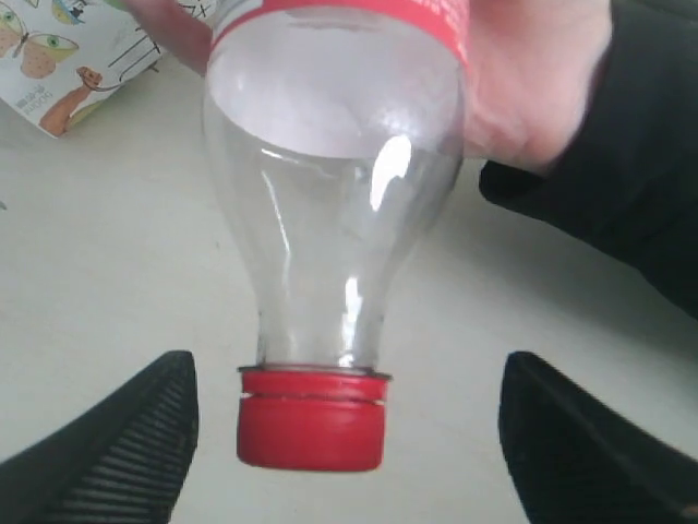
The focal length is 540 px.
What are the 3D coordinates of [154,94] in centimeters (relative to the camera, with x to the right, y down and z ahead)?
(-10.5, -8.0, 29.4)

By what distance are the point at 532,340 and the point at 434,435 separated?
70 mm

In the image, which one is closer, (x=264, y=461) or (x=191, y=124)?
(x=264, y=461)

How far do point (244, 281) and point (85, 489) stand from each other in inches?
8.22

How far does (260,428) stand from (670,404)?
0.845 ft

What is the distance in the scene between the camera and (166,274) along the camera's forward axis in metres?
0.28

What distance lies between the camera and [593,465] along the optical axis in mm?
81

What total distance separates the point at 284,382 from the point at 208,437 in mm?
195

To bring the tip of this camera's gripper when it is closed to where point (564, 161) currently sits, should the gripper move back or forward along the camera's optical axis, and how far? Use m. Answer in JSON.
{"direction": "forward", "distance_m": 0.056}

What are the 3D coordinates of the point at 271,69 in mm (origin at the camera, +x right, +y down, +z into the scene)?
(-15, -34, 108)

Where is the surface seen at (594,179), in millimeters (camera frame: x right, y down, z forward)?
(81, -20, 178)

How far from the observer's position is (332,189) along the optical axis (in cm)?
10.5

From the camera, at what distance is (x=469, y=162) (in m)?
0.29

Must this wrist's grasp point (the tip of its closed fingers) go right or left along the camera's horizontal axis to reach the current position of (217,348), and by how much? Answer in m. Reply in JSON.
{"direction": "left", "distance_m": 0.067}

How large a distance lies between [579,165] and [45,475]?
0.544ft

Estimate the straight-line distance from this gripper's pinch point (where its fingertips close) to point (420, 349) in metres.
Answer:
0.16

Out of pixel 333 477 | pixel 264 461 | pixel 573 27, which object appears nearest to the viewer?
pixel 264 461

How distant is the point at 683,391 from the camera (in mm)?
274

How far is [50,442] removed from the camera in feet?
0.26

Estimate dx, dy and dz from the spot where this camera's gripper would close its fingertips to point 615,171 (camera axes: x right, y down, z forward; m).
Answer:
(0.085, -0.056, 0.055)

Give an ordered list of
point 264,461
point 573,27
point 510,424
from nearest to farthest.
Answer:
point 264,461, point 510,424, point 573,27

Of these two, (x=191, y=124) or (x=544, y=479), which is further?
(x=191, y=124)

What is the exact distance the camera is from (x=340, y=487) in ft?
0.87

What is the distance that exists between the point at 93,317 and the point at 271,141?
0.21 m

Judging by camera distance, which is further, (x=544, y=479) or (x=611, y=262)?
(x=611, y=262)

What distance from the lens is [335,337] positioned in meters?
0.10

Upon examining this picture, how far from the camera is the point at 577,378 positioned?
275mm
